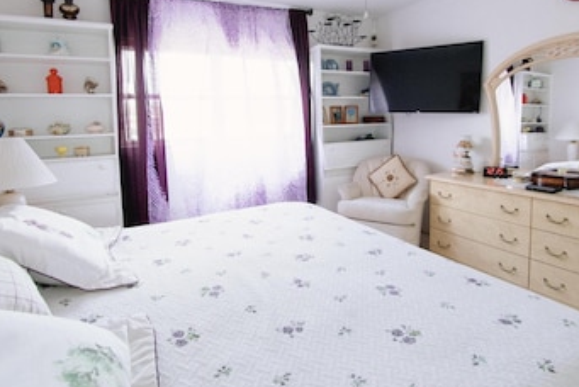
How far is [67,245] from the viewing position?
143 centimetres

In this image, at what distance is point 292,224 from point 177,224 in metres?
0.69

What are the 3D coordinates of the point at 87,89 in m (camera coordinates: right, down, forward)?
(-1.57, -0.84, 2.90)

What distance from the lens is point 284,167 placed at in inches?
146

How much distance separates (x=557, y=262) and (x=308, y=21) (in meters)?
2.93

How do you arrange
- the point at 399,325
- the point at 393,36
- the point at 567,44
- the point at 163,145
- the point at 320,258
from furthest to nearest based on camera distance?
the point at 393,36 > the point at 163,145 > the point at 567,44 > the point at 320,258 > the point at 399,325

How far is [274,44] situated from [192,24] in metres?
0.77

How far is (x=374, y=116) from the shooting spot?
4.13 m

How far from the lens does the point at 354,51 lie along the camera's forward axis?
12.6ft

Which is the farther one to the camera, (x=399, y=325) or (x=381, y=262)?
(x=381, y=262)

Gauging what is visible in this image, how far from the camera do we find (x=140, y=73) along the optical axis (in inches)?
115

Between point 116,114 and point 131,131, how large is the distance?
0.19 meters

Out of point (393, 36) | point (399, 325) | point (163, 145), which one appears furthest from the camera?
point (393, 36)

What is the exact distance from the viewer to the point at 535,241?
246 cm

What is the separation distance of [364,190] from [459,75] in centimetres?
137

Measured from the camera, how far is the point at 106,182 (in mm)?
2881

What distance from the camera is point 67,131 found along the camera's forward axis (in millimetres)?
2901

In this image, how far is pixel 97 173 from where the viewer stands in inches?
112

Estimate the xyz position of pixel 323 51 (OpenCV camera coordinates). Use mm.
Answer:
(350, -1485, 3740)

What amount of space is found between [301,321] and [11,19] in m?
2.73

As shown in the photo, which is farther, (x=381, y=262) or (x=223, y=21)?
(x=223, y=21)

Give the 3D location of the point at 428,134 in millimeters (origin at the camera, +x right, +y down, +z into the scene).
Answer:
(1371, -603, 3649)

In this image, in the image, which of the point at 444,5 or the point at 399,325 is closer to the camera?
the point at 399,325
